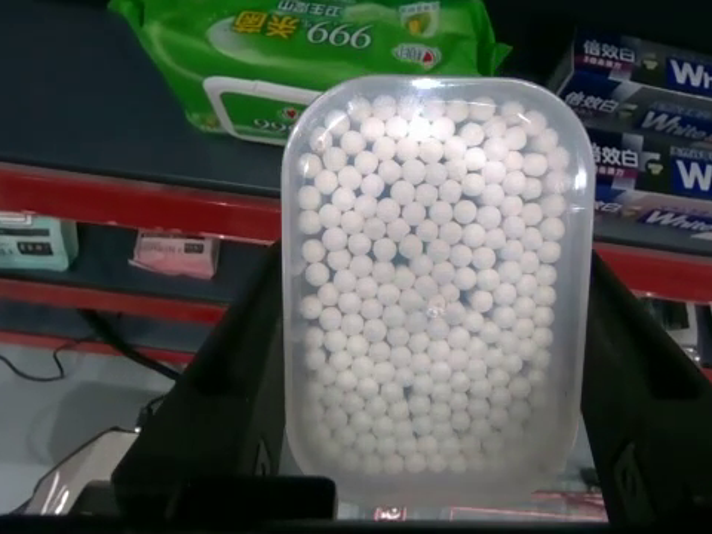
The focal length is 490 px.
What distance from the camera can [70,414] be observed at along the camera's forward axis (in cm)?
129.4

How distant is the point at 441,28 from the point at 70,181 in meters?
0.270

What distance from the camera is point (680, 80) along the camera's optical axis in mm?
335

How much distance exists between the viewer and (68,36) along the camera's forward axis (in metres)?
0.396

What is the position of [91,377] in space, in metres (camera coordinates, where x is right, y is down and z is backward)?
(-0.689, 0.289, -1.312)

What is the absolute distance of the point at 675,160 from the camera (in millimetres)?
311

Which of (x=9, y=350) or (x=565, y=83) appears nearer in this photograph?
(x=565, y=83)

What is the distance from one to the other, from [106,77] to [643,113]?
0.404m

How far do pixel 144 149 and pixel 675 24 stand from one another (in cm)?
38.8

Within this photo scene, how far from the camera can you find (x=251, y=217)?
0.360 metres

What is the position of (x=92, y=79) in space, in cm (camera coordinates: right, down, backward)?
(-19.8, -14.1, -38.0)

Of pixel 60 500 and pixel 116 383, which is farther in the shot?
pixel 116 383

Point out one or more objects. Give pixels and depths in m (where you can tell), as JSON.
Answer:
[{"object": "swab tub", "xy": [436, 177]}, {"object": "wipes pack", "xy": [309, 54], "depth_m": 0.272}]

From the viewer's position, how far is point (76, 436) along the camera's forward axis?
1.284m

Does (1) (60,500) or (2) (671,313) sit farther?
(1) (60,500)

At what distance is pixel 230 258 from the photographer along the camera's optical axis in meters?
0.767

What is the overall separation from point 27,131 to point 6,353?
1.204 metres

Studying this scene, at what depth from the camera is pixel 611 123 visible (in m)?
0.368
